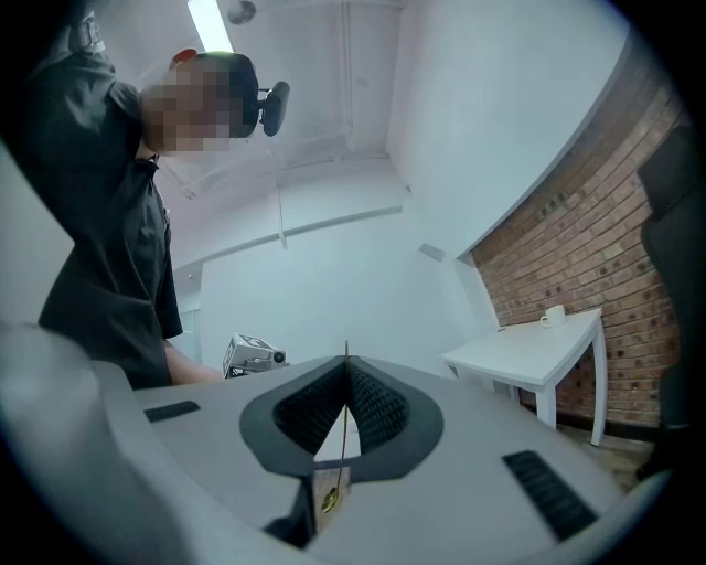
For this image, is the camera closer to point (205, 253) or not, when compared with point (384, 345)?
No
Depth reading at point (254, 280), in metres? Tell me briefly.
1.38 meters or so.
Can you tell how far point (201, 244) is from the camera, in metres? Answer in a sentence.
I'd estimate 1.52 meters.
